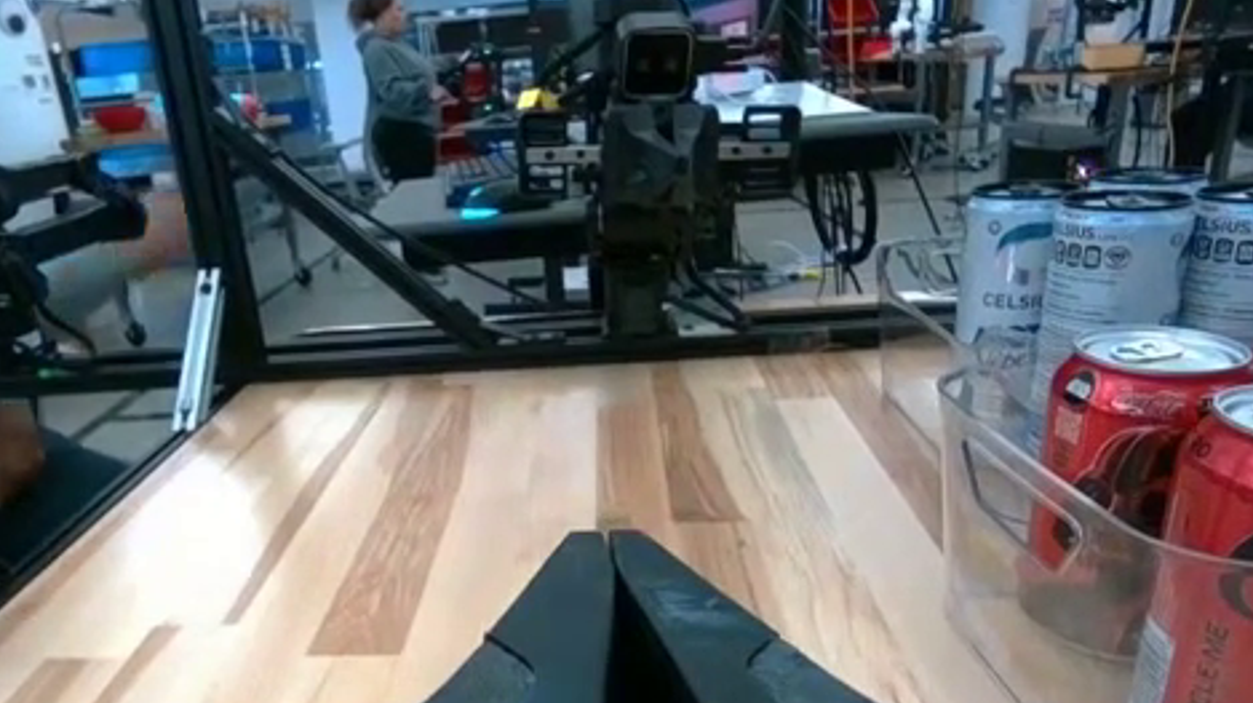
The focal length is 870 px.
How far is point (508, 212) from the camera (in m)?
1.204
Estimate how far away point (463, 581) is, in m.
0.452
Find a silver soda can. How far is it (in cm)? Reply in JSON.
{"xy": [1123, 228], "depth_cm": 39.7}
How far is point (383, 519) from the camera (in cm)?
52.4
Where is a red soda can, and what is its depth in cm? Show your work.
Position in the image: (1139, 378)
Edges: (1047, 625), (1172, 330)
Apparent size = sqrt((1172 - 1047)^2 + (625 - 330)^2) = 320 px
Physical size: about 12.2 cm
Depth = focal length * physical size / apparent size = 870 * 12.2 / 320 = 33.2 cm
